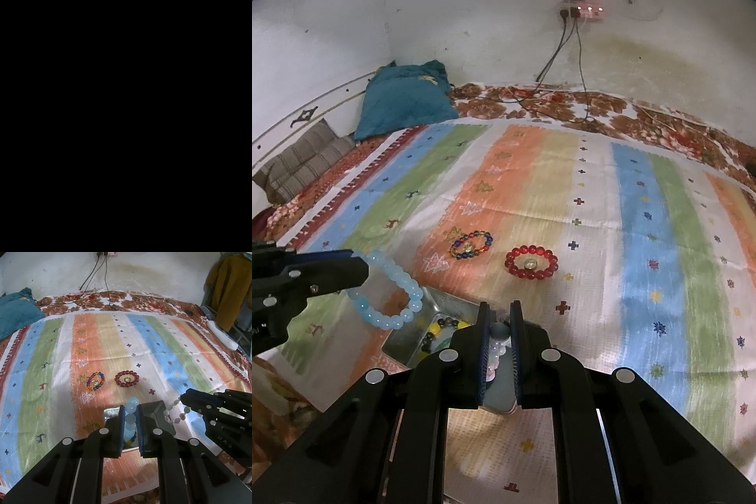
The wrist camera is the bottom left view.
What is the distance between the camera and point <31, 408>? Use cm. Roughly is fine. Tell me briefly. Roughly 25 cm.
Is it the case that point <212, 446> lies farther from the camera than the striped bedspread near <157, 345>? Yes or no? No
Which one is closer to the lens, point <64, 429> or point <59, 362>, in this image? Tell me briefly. The closer one is point <64, 429>.
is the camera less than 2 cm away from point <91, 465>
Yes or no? No
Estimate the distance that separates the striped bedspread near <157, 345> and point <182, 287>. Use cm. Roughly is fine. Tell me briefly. ~97 cm
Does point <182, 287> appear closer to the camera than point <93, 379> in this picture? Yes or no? No
